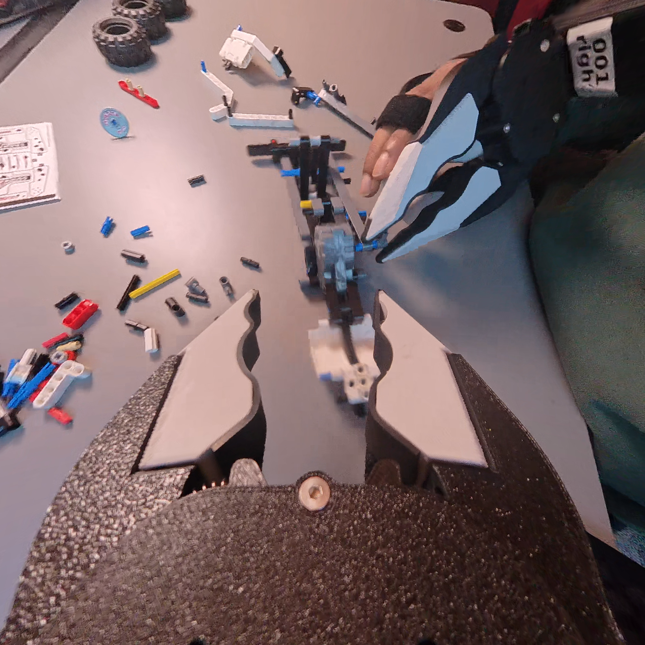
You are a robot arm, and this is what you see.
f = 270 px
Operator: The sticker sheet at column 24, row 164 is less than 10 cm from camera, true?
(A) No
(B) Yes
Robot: A
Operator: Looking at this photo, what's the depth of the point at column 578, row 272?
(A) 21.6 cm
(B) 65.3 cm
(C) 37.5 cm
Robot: A
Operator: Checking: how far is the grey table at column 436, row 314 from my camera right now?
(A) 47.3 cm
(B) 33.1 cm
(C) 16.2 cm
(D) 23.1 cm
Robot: D
